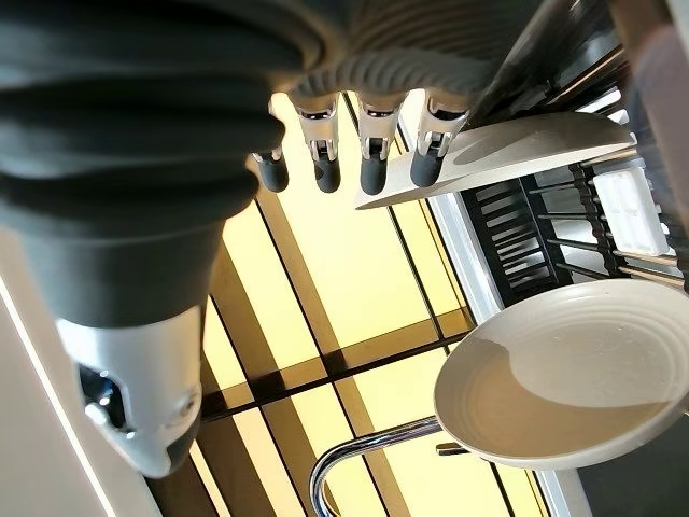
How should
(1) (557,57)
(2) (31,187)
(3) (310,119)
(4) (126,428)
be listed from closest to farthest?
(2) (31,187) < (4) (126,428) < (3) (310,119) < (1) (557,57)

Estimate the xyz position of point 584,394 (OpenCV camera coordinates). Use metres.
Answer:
(0.187, 0.088, 0.251)

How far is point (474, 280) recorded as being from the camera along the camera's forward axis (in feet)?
1.818

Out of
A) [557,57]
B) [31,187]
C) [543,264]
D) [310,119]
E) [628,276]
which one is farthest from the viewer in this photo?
[543,264]

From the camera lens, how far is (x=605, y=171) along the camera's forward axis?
0.864ft

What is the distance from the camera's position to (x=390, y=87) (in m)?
0.084

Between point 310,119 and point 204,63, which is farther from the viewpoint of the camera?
point 310,119

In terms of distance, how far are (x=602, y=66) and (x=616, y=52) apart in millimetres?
14

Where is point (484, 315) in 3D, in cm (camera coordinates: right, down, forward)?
(26.0, 6.7, 56.7)

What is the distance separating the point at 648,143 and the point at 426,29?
0.529 ft

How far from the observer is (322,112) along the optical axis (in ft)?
0.407

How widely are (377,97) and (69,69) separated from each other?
7.8 centimetres

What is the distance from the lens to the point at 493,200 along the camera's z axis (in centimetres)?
49.2

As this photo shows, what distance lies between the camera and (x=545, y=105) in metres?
0.203

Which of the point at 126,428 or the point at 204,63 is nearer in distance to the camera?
the point at 204,63

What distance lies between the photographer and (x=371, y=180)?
0.169m

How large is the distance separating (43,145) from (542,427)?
0.306 metres

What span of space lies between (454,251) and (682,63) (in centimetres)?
51.8

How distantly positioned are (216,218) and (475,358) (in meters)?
0.333

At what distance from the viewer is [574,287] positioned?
325 millimetres

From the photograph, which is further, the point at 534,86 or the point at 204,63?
the point at 534,86

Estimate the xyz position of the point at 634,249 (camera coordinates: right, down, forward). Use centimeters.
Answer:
(21.8, -1.8, 24.3)

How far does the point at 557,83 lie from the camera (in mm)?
192
